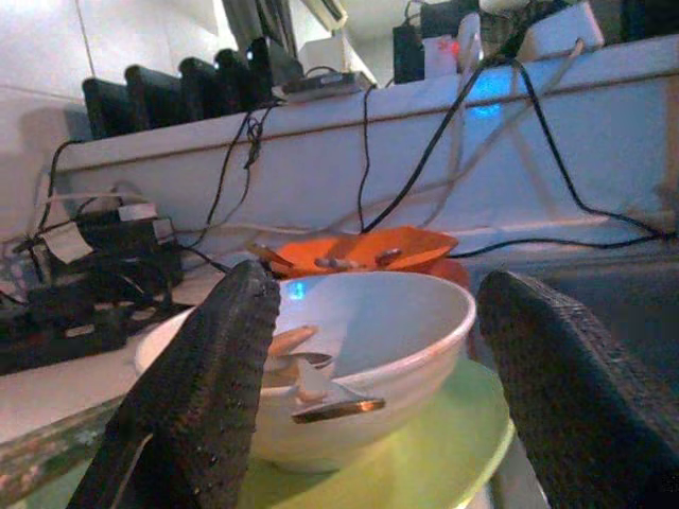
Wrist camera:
Query: Which one is closer up, the surface at 91,220 or the surface at 384,396? Answer in JSON.
Result: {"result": "surface at 384,396"}
Query: What's the distance from my viewpoint to the surface at 126,136 in millimeters? A rough figure will do. Answer in JSON.
Result: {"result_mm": 645}
Query: Depth comparison between the surface at 581,383 and the metal spoon at 334,401: which is farther? Answer in JSON.
Result: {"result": "metal spoon at 334,401"}
